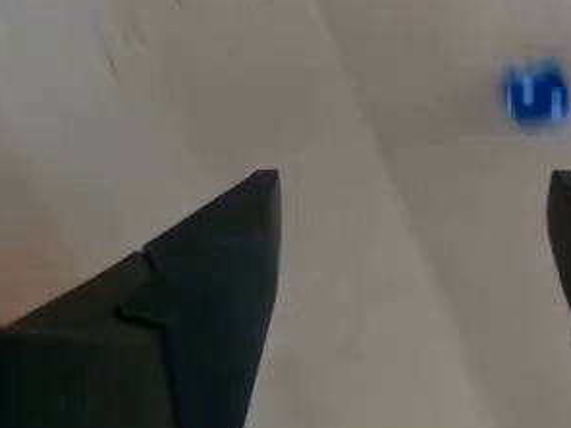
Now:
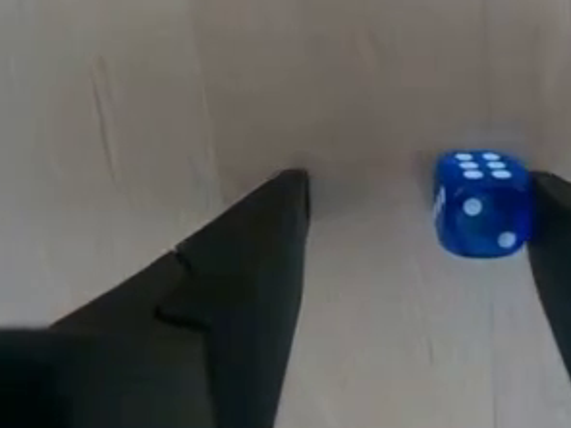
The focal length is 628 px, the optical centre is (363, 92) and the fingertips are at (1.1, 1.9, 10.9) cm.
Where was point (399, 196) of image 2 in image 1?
[485, 106]
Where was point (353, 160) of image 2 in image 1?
[450, 86]
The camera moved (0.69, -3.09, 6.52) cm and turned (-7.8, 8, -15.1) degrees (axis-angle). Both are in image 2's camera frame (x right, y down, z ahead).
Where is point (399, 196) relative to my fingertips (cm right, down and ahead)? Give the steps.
Same point in image 1: (485, 106)
Lens distortion: small
With the camera's turn undone = (485, 106) rotated by (7.8, -8, 15.1) degrees = (400, 41)
Disparity in y = 41 - 196 = -155 px
Pixels from centre = 41 - 92 = -51 px
Depth = (focal length * move down - pixels from centre * move ahead) / disparity = (628 * (-3.09) - (-51) * 6.52) / (-155) = (-1940.52 - (-332.52)) / (-155) = -1608 / (-155) = 10.4 cm
Right of the camera = (x - centre x) * depth / focal length = (399 - 363) * 10.4 / 628 = 0.6 cm
Down from the camera = (y - centre y) * depth / focal length = (196 - 92) * 10.4 / 628 = 1.7 cm
From the fingertips = (right, down, depth) - fingertips = (0.6, 1.7, 10.4) - (1.1, 1.9, 10.9) = (-0.5, -0.2, -0.5) cm
Would the fingertips close on that exact spot? yes
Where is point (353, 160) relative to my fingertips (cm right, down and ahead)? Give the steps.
Same point in image 1: (450, 86)
Lens distortion: small
With the camera's turn undone = (450, 86) rotated by (7.8, -8, 15.1) degrees = (373, 13)
Disparity in y = 13 - 160 = -147 px
Pixels from centre = 13 - 92 = -79 px
Depth = (focal length * move down - pixels from centre * move ahead) / disparity = (628 * (-3.09) - (-79) * 6.52) / (-147) = (-1940.52 - (-515.08)) / (-147) = -1425.44 / (-147) = 9.7 cm
Right of the camera = (x - centre x) * depth / focal length = (353 - 363) * 9.7 / 628 = -0.2 cm
Down from the camera = (y - centre y) * depth / focal length = (160 - 92) * 9.7 / 628 = 1.1 cm
From the fingertips = (right, down, depth) - fingertips = (-0.2, 1.1, 9.7) - (1.1, 1.9, 10.9) = (-1.3, -0.8, -1.2) cm
Would the fingertips close on that exact spot? maybe
